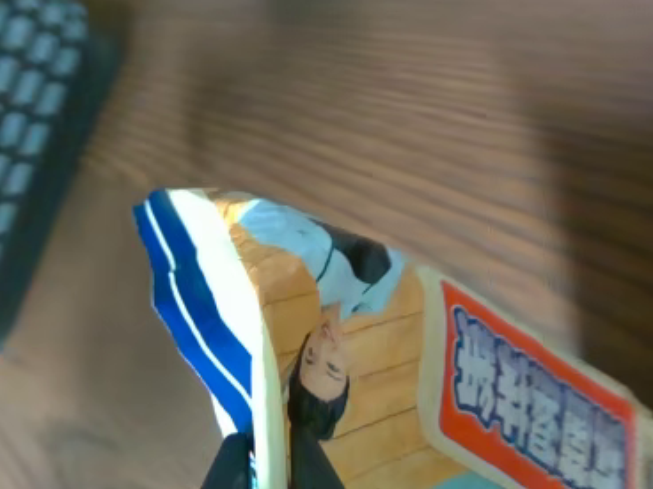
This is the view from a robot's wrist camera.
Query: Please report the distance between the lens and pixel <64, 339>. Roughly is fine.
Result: That's 45 centimeters.
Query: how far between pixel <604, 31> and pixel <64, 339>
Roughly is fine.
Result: It comes to 42 centimeters.
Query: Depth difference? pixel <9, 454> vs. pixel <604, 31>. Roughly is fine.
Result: It's 17 centimeters farther away.
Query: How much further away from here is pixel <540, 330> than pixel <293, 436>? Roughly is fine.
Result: It's 18 centimeters farther away.
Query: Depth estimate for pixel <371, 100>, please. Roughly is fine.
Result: I'd estimate 35 centimeters.
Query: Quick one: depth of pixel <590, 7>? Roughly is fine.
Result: 30 centimeters from the camera.
